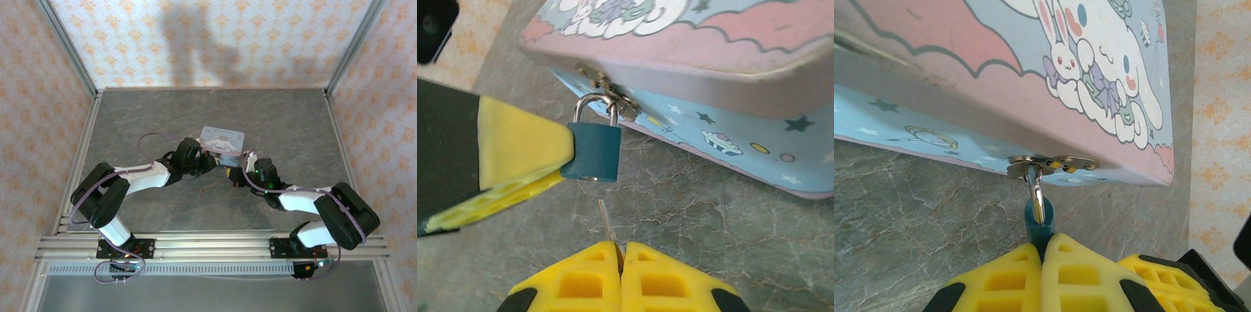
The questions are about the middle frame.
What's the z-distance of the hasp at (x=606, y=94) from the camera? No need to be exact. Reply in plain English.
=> About 132 millimeters from the camera.
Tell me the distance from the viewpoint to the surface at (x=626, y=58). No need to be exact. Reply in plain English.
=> I'd say 91 millimeters.
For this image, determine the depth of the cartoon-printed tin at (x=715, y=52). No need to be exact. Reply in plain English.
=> Close to 68 millimeters.
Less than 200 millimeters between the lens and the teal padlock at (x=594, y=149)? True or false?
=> true
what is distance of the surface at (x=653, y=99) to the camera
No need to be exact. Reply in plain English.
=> The camera is 109 millimeters from the surface at (x=653, y=99).
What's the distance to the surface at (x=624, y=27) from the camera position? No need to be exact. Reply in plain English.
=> 100 millimeters from the camera.
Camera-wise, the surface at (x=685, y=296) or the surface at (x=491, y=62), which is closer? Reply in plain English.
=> The surface at (x=685, y=296) is in front.
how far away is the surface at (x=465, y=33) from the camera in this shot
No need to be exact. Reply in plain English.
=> Looks like 636 millimeters.
